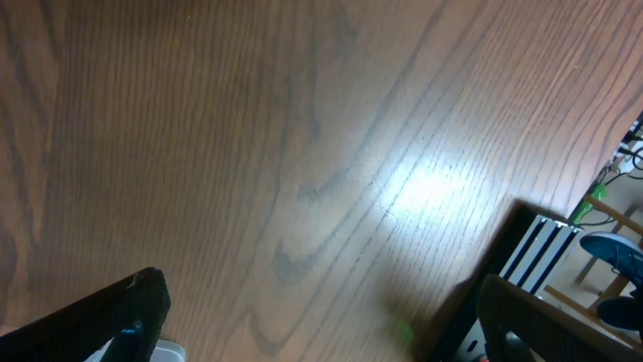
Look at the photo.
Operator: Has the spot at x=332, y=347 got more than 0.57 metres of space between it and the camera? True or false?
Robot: False
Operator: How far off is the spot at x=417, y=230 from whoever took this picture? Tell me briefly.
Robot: The camera is 0.302 metres from the spot at x=417, y=230.
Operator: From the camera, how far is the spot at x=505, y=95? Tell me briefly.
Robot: 0.266 metres or so.
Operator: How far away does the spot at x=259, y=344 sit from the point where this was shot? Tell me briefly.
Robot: It's about 0.326 metres away.
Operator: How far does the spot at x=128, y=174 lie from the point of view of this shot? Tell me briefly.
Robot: The camera is 0.247 metres from the spot at x=128, y=174.
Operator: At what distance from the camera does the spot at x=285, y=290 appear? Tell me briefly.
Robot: 0.306 metres or so.
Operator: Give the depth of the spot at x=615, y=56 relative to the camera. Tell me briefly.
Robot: I'd say 0.268 metres.
